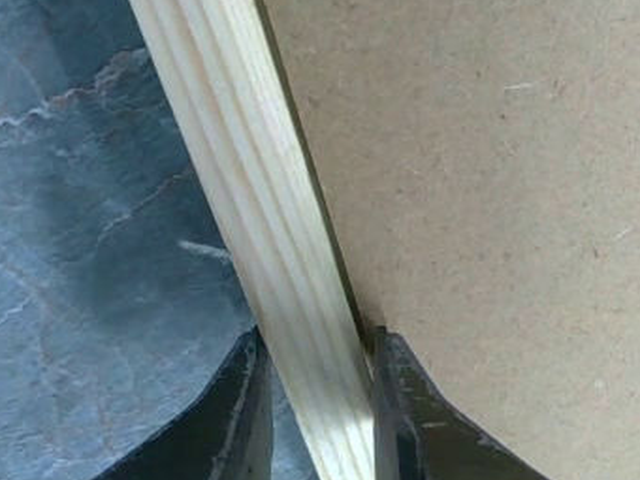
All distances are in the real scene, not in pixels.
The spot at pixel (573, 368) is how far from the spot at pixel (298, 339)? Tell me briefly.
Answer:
It's about 65 mm.
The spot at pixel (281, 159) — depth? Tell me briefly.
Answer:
That's 131 mm.
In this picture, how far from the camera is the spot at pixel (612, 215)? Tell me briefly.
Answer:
The camera is 157 mm from the spot at pixel (612, 215).
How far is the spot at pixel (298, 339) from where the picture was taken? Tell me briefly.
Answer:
Roughly 148 mm.
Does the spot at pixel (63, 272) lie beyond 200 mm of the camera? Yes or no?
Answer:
No
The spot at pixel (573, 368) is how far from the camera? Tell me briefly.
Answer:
Depth: 175 mm.
